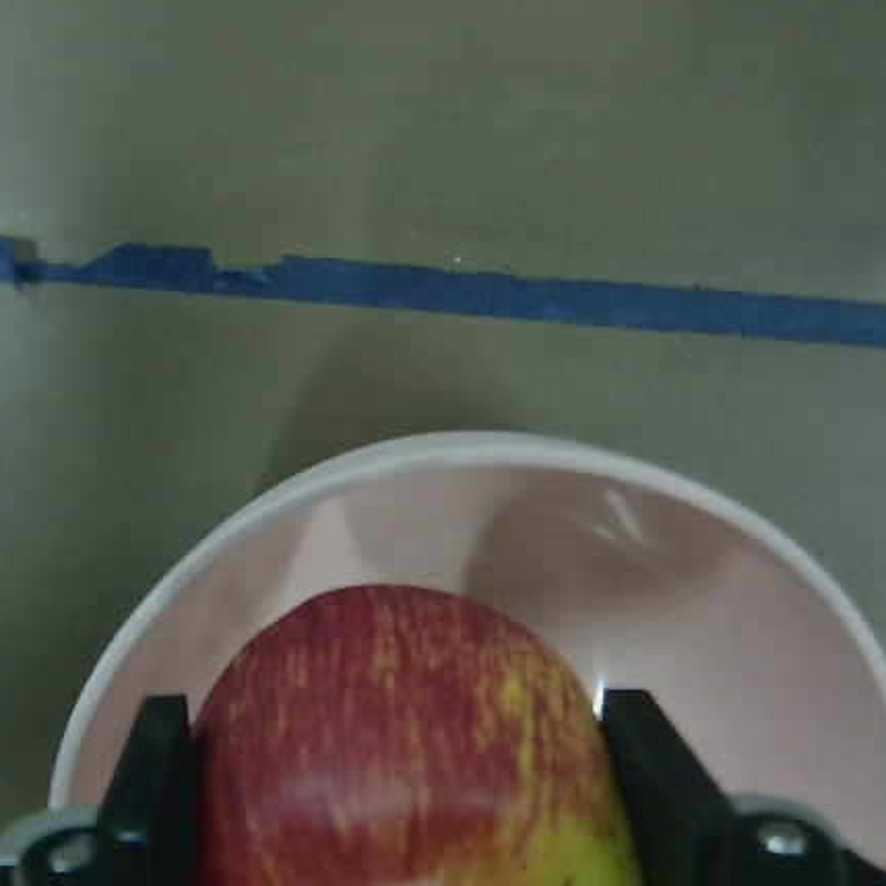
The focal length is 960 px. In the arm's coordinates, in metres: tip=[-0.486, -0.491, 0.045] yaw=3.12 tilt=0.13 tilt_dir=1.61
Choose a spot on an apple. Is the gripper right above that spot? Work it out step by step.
Apple: at (397, 736)
Where the gripper would land: (372, 605)
Error right in the picture ≈ -0.001 m
Error up in the picture ≈ 0.019 m, ignoring height (the point only appears below the landing spot because of the viewpoint)
Picture right, in the arm's axes = (cos(yaw), sin(yaw)) = (cos(3.12), sin(3.12)) = (-1.000, 0.022)
Picture up, in the arm's axes = (-sin(yaw), cos(yaw)) = (-0.022, -1.000)
Move = error right × picture right + error up × picture up = -0.001 × (-1.000, 0.022) + 0.019 × (-0.022, -1.000) = (0.001, -0.019) m
Target = tip + move = (-0.486, -0.491) + (0.001, -0.019) = (-0.485, -0.510) m
Length of the move = √(0.001² + (-0.019)²) = 0.019 m
Lined up (within 0.02 m)? 0.019 < 0.02, so yes
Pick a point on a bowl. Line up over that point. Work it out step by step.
Bowl: at (668, 591)
Where the gripper would land: (372, 605)
Error right in the picture ≈ 0.065 m
Error up in the picture ≈ 0.002 m
Picture right, in the arm's axes = (cos(yaw), sin(yaw)) = (cos(3.12), sin(3.12)) = (-1.000, 0.022)
Picture up, in the arm's axes = (-sin(yaw), cos(yaw)) = (-0.022, -1.000)
Move = error right × picture right + error up × picture up = 0.065 × (-1.000, 0.022) + 0.002 × (-0.022, -1.000) = (-0.065, -0.001) m
Target = tip + move = (-0.486, -0.491) + (-0.065, -0.001) = (-0.551, -0.492) m
Length of the move = √((-0.065)² + (-0.001)²) = 0.065 m
Lined up before moving (within 0.02 m)? 0.065 ≥ 0.02, so no
